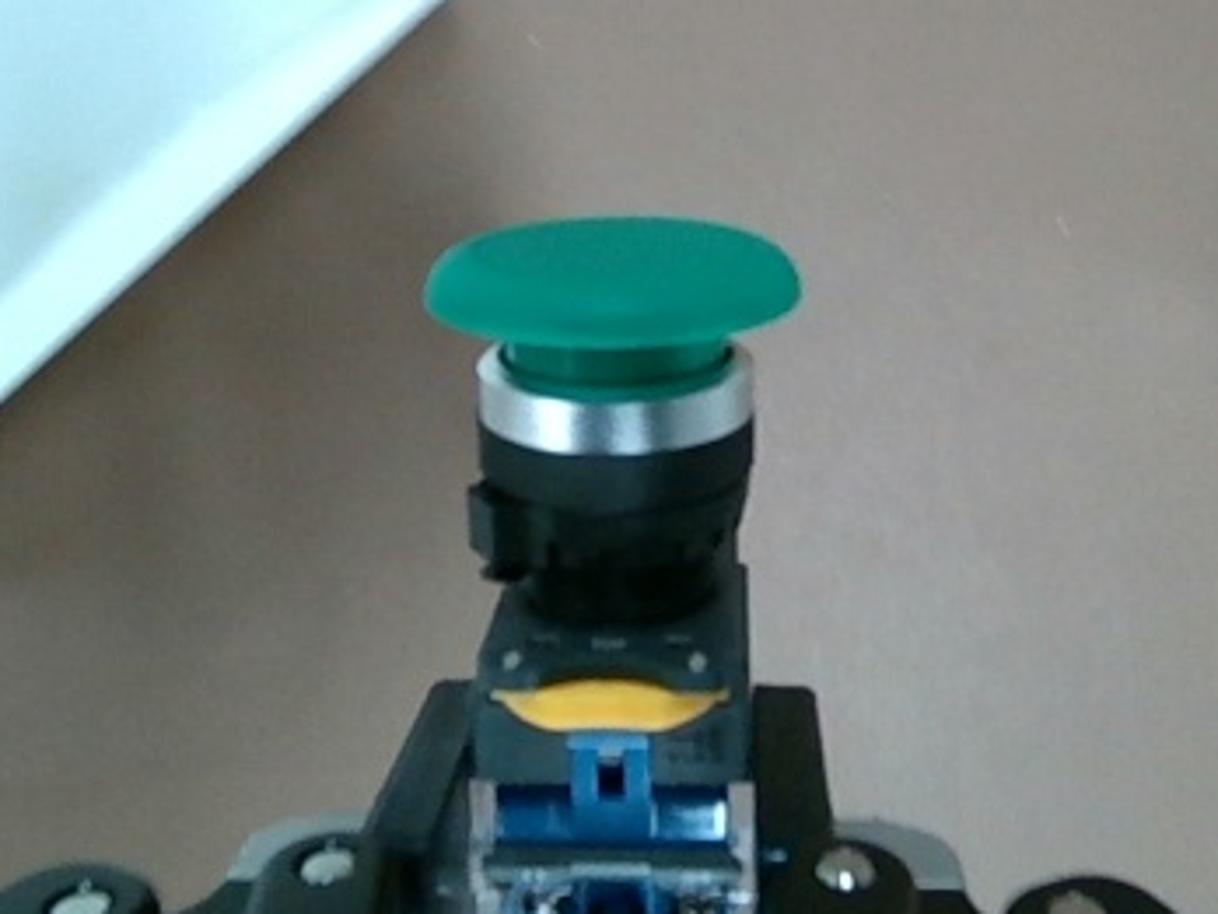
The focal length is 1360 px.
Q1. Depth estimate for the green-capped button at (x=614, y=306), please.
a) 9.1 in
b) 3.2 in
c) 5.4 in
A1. c

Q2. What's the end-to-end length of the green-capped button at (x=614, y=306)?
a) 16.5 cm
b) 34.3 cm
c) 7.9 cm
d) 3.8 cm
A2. d

